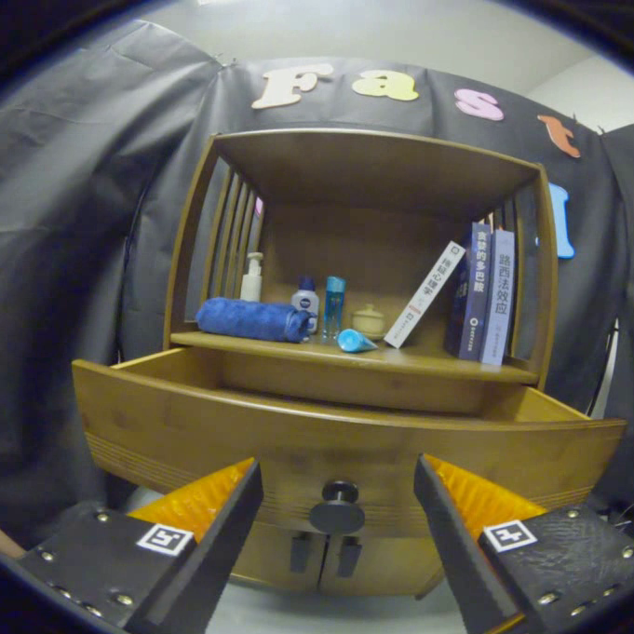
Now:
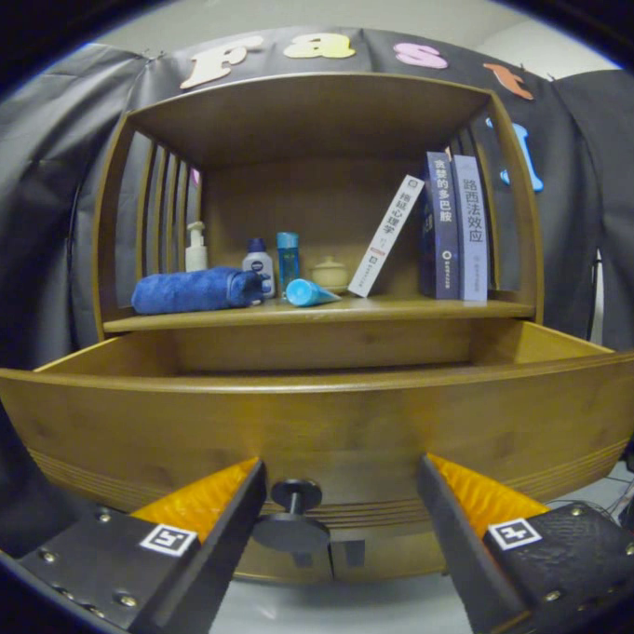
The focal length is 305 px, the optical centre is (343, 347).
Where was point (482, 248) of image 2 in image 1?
[505, 319]
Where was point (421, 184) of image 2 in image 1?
[462, 252]
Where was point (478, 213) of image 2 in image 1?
[507, 287]
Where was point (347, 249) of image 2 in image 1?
[387, 300]
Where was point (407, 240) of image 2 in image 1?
[441, 300]
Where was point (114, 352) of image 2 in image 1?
[178, 361]
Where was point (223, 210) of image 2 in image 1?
[279, 243]
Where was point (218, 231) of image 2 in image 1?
[272, 262]
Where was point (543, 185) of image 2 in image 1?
[573, 253]
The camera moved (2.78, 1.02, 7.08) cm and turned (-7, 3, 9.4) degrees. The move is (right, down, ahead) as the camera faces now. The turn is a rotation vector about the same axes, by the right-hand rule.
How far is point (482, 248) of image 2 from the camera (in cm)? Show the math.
Same point in image 1: (505, 319)
Lens distortion: too large to triangulate
Estimated depth ~ 36.7 cm
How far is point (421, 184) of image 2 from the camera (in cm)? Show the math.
Same point in image 1: (462, 252)
Lens distortion: too large to triangulate
Estimated depth ~ 42.9 cm
